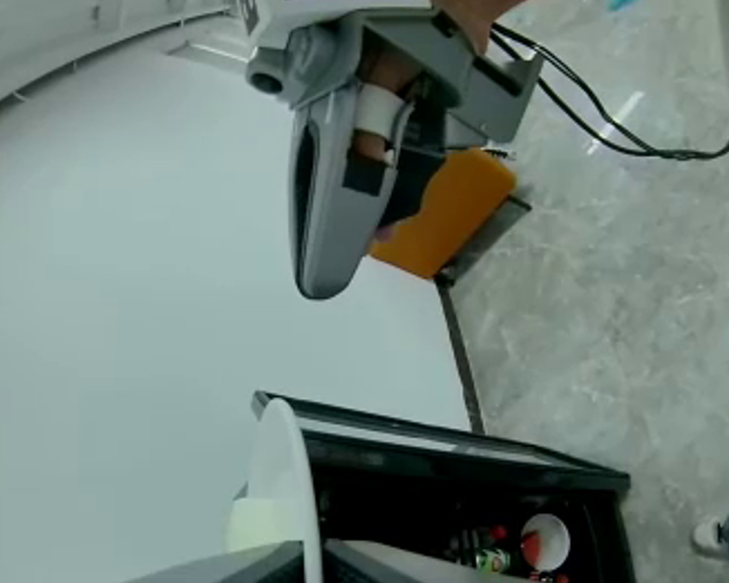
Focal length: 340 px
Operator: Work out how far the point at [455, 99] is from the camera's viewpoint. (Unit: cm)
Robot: 16.8 cm
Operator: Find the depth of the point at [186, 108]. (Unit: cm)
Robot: 197.6 cm
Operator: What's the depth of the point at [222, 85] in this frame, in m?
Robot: 2.510 m
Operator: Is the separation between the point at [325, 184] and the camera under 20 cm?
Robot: yes
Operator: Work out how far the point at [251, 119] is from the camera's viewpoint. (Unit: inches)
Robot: 88.5 in
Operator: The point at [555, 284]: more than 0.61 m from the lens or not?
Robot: yes
